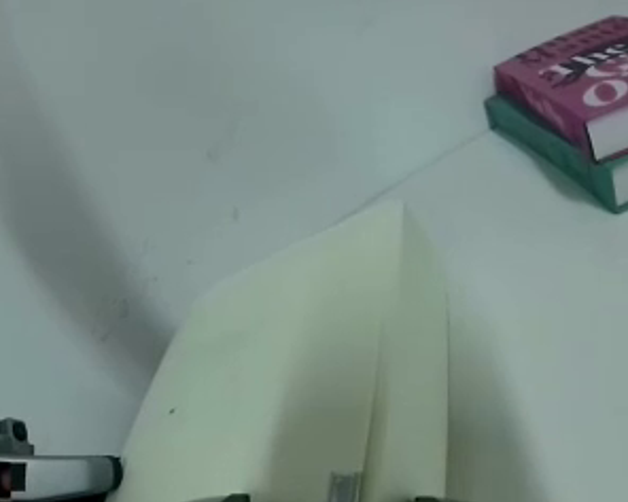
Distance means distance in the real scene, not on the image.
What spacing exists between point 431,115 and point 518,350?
12.65 inches

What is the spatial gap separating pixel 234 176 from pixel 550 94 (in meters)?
0.38

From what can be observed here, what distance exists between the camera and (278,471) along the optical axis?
0.293 ft

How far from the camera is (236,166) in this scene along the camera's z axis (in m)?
0.45

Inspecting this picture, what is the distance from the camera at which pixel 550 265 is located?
0.622ft

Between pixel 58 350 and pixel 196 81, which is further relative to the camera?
pixel 58 350

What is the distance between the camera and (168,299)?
1.951 ft

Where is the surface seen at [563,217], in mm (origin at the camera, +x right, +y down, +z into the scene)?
(185, -35, 210)

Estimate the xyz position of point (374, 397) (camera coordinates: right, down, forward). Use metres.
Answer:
(0.019, 0.045, 0.091)

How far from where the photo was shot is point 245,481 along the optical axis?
0.09m

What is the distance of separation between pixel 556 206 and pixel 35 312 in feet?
3.30

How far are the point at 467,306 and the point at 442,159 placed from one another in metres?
0.25

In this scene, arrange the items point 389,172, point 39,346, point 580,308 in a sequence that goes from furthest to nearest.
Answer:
point 39,346 → point 389,172 → point 580,308

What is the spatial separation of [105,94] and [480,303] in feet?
1.71

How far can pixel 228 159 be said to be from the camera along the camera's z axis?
449mm

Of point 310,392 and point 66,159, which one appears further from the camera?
point 66,159

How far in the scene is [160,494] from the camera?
0.359 feet

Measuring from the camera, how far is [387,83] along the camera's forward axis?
37.9cm

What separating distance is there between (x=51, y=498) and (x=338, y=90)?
468mm

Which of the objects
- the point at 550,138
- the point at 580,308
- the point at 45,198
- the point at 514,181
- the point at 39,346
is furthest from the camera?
the point at 39,346

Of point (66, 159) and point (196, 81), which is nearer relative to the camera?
point (196, 81)

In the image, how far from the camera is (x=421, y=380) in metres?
0.10

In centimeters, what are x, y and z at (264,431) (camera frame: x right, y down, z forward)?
(-1.9, 6.4, 10.2)
